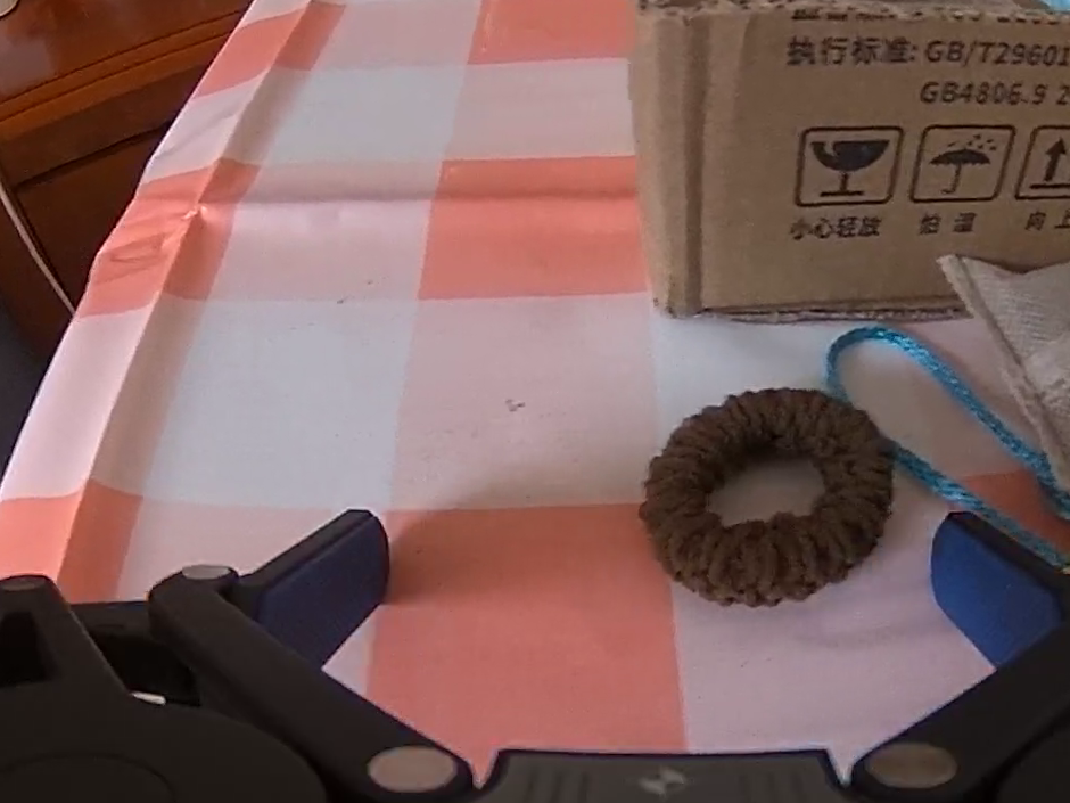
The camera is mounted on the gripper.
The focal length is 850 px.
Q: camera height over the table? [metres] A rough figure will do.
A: 0.14
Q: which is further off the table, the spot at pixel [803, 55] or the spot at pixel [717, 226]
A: spot at pixel [803, 55]
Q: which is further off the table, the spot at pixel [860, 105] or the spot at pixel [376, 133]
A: spot at pixel [860, 105]
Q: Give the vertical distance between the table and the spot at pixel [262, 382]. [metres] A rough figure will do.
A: 0.00
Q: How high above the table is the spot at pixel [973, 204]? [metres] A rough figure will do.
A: 0.03
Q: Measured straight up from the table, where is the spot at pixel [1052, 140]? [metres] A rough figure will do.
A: 0.05
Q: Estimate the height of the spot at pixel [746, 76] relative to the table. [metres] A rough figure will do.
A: 0.07
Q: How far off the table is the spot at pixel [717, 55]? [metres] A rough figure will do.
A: 0.07
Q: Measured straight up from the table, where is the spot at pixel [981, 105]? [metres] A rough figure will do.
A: 0.06
